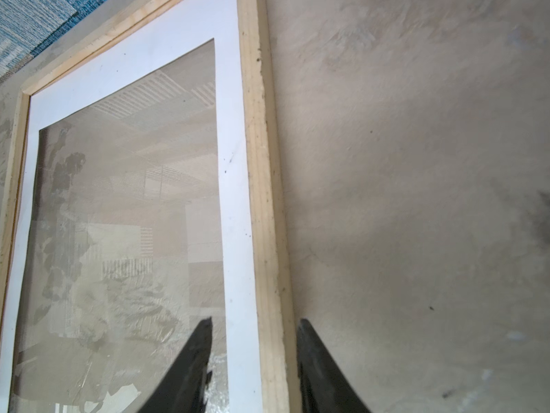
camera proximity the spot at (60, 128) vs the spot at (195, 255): the spot at (195, 255)
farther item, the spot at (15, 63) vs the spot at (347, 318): the spot at (15, 63)
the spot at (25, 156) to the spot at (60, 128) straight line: 7.9 cm
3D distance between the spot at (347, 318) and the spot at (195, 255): 10.4 cm
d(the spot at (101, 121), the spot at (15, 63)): 32.6 cm
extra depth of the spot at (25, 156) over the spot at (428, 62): 14.3 cm
